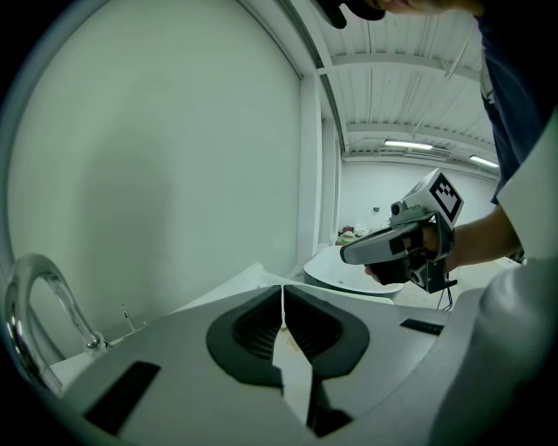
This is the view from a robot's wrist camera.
(1) How far away from the viewer does the spot at (229, 215) sit?
a) 6.1 in
b) 11.3 in
c) 39.4 in
d) 21.1 in
Solution: d) 21.1 in
(2) Which has more distance from the camera: the spot at (282, 172) or the spot at (188, 163)?
a) the spot at (188, 163)
b) the spot at (282, 172)
Solution: b) the spot at (282, 172)
(3) At what distance from the camera does the spot at (287, 103) appear?
a) 33.7 in
b) 60.6 in
c) 18.7 in
Solution: a) 33.7 in
(4) How far away does the spot at (288, 222) sit from the point where this was shot?
a) 74.5 in
b) 41.7 in
Solution: b) 41.7 in
(5) How far into the scene is the spot at (363, 132), counting from the camera?
a) 91.0 in
b) 190.7 in
c) 131.8 in
Solution: a) 91.0 in
(6) In this photo, does the spot at (319, 244) lie less than 40 in from the point the shot was taken from?
a) Yes
b) No
Solution: b) No
(7) How much distance lies between the spot at (319, 244) and the spot at (288, 222), point to point?
a) 280.4 in
b) 84.9 in
c) 154.3 in
d) 46.7 in
Solution: d) 46.7 in
